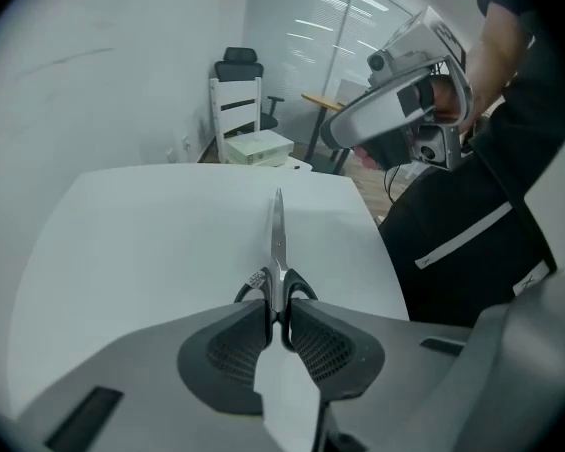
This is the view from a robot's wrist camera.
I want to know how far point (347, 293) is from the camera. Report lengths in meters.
0.148
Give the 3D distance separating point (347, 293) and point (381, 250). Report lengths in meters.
0.090
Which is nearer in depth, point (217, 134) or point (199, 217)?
point (199, 217)
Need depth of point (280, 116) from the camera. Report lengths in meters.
1.825
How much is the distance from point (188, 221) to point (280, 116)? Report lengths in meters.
2.254
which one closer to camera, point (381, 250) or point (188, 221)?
point (188, 221)
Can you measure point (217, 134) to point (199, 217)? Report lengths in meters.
0.639
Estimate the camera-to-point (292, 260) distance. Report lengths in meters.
0.159
